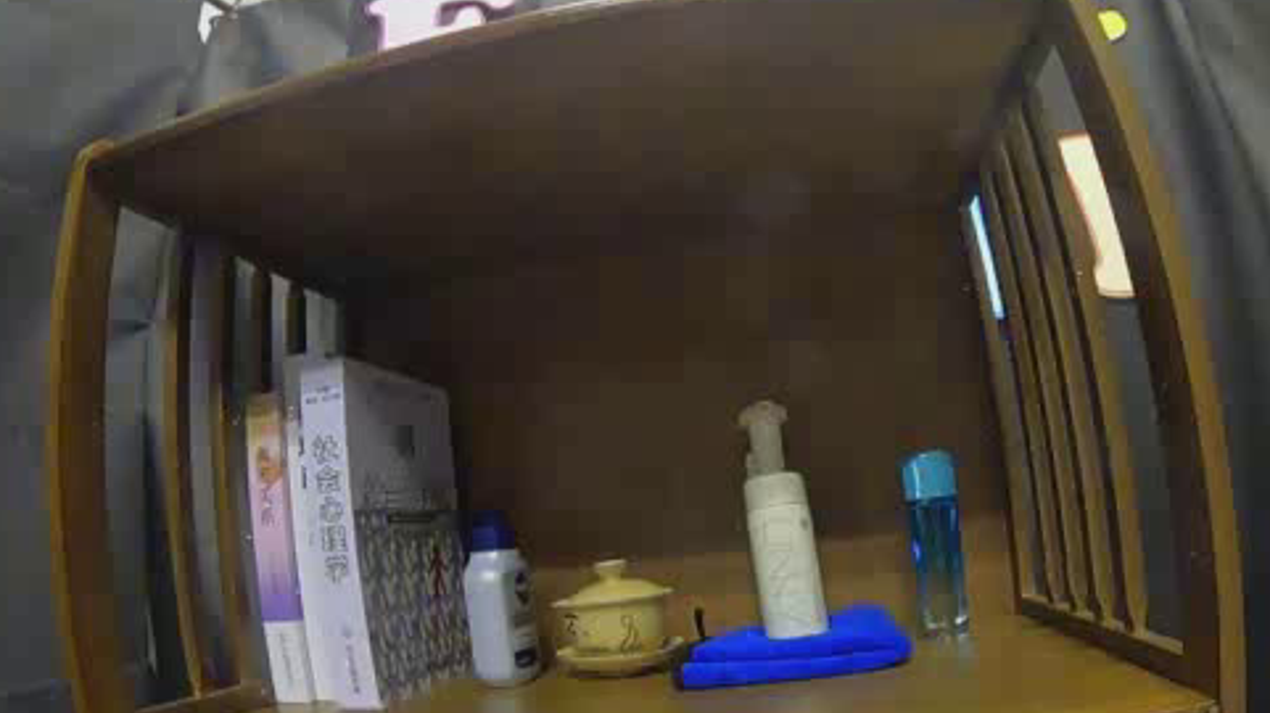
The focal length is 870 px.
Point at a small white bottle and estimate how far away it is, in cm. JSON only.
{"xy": [489, 574], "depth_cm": 56.3}
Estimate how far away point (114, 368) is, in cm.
93.1
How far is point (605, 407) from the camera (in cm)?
69.6
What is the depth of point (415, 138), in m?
0.438
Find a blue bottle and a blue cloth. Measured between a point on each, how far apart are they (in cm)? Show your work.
Blue bottle: at (935, 521), depth: about 56.7 cm
Blue cloth: at (854, 648), depth: about 49.8 cm
Gap in the image plane: about 10.6 cm
Depth gap = 56.7 - 49.8 = 6.9 cm
Straight-line distance = sqrt(gap in the image plane^2 + depth gap^2) = sqrt(10.6^2 + 6.9^2) = 12.6 cm
